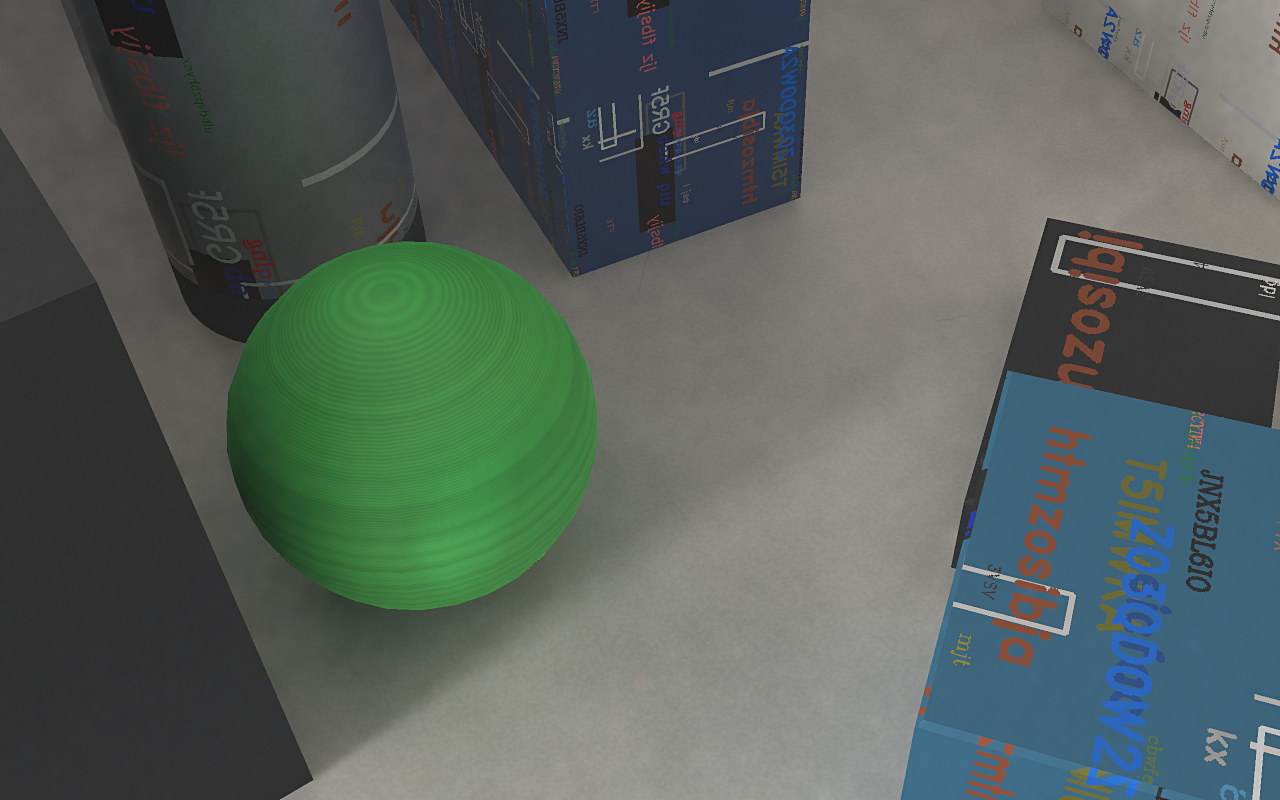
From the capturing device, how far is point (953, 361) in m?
0.317

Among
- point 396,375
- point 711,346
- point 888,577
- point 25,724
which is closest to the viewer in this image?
point 25,724

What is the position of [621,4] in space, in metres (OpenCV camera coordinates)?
(-0.004, -0.080, 0.292)

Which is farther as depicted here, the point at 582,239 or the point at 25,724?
the point at 582,239

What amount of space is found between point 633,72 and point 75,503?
16.2 centimetres

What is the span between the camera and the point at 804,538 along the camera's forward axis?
0.287 metres

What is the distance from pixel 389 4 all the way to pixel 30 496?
10.68 inches

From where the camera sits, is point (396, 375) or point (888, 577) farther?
point (888, 577)

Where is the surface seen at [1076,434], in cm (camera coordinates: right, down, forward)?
(6.2, 0.5, 20.6)

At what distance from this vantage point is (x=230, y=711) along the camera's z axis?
0.230 m

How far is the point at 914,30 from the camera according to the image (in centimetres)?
40.1

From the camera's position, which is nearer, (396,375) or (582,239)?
(396,375)

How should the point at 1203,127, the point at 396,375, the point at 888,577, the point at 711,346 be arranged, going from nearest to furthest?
the point at 396,375 → the point at 888,577 → the point at 711,346 → the point at 1203,127

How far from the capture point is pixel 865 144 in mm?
368

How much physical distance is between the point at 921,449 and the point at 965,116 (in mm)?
114

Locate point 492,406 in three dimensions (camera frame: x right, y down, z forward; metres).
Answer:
(-0.024, 0.001, 0.238)

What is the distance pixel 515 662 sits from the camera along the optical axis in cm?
27.0

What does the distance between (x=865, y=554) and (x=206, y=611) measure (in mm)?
129

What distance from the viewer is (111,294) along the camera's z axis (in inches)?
13.48

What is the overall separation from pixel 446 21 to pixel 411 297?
147mm

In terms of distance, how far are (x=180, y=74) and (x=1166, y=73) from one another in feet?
0.786

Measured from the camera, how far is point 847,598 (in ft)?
0.908

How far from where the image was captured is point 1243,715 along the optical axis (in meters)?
0.176
